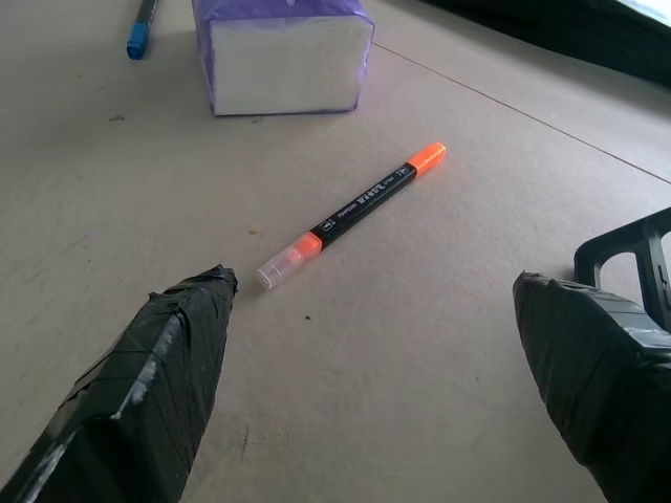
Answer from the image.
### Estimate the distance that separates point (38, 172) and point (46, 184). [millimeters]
My estimate is 11 millimeters.

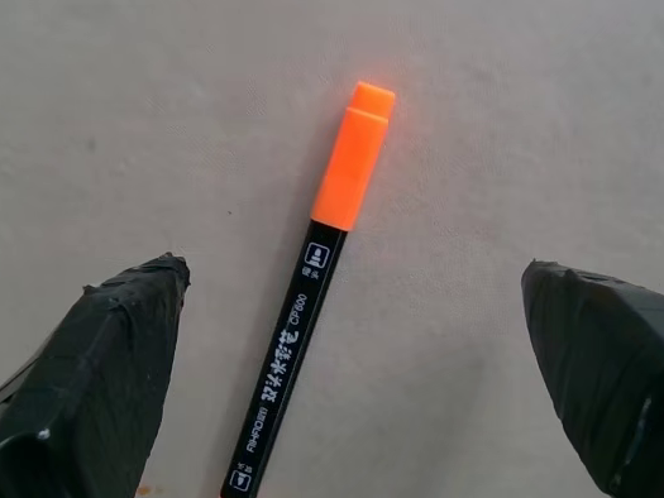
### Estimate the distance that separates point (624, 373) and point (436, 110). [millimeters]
My estimate is 70 millimeters.

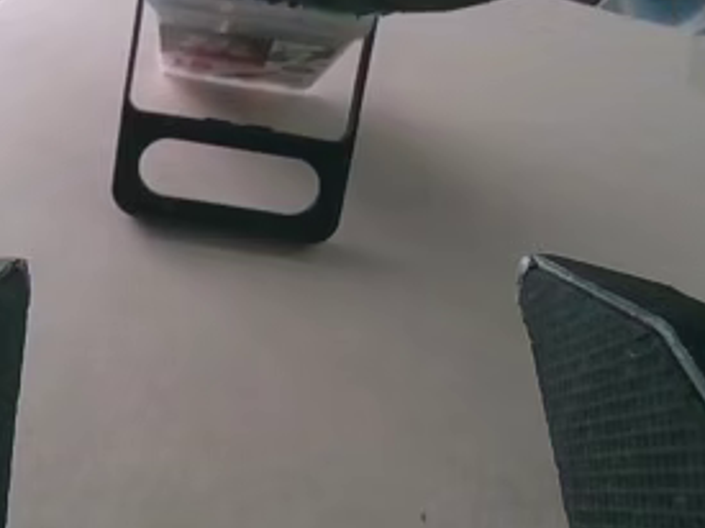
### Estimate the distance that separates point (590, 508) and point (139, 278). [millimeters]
My estimate is 236 millimeters.

